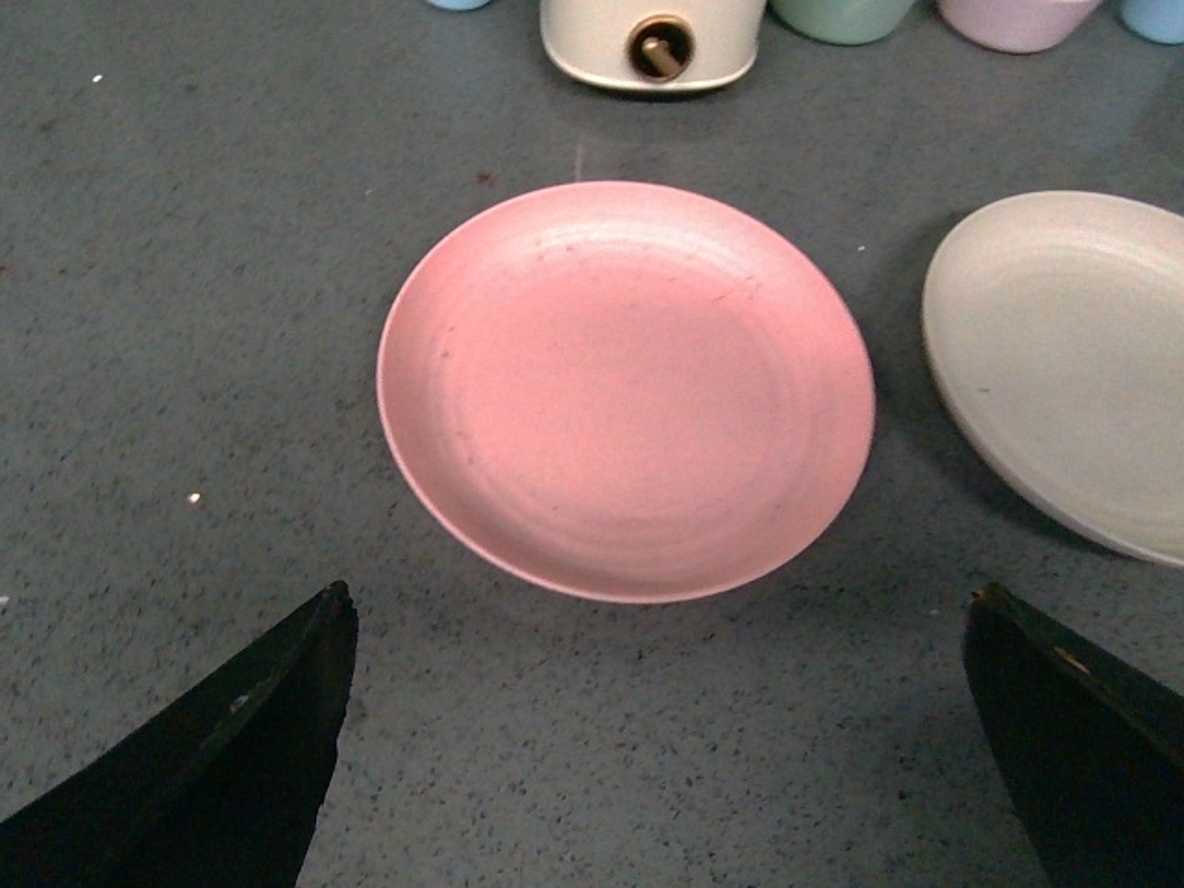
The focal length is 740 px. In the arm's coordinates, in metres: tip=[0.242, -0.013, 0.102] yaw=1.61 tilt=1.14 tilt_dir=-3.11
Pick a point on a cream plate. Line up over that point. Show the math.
Cream plate: pixel (1066, 363)
Where the gripper would land: (591, 831)
Error right in the image ≈ 0.241 m
Error up in the image ≈ 0.214 m
Image right, in the arm's axes = (cos(yaw), sin(yaw)) = (cos(1.61), sin(1.61)) = (-0.039, 0.999)
Image up, in the arm's axes = (-sin(yaw), cos(yaw)) = (-0.999, -0.039)
Move = error right * image right + error up * image up = 0.241 * (-0.039, 0.999) + 0.214 * (-0.999, -0.039) = (-0.223, 0.232) m
Target = tip + move = (0.242, -0.013) + (-0.223, 0.232) = (0.019, 0.219) m
Length of the move = sqrt((-0.223)^2 + 0.232^2) = 0.322 m
Lined up before the move (within 0.02 m)? 0.322 >= 0.02, so no
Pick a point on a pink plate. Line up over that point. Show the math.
Pink plate: pixel (628, 389)
Where the gripper would land: (591, 831)
Error right in the image ≈ 0.015 m
Error up in the image ≈ 0.191 m
Image right, in the arm's axes = (cos(yaw), sin(yaw)) = (cos(1.61), sin(1.61)) = (-0.039, 0.999)
Image up, in the arm's axes = (-sin(yaw), cos(yaw)) = (-0.999, -0.039)
Move = error right * image right + error up * image up = 0.015 * (-0.039, 0.999) + 0.191 * (-0.999, -0.039) = (-0.191, 0.008) m
Target = tip + move = (0.242, -0.013) + (-0.191, 0.008) = (0.051, -0.005) m
Length of the move = sqrt((-0.191)^2 + 0.008^2) = 0.191 m
Lined up before the move (within 0.02 m)? 0.191 >= 0.02, so no
